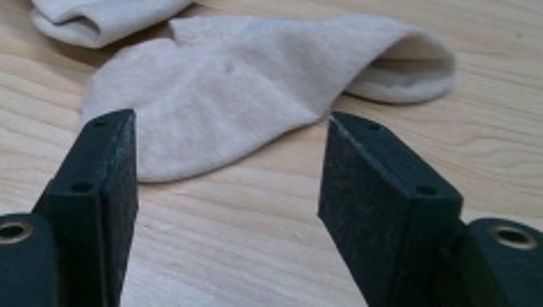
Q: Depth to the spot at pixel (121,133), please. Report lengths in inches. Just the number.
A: 3.5
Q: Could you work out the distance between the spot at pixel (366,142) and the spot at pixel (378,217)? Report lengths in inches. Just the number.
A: 0.6
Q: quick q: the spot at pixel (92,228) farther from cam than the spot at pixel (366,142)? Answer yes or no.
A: No
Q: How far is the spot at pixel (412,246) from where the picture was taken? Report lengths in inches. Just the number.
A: 3.1
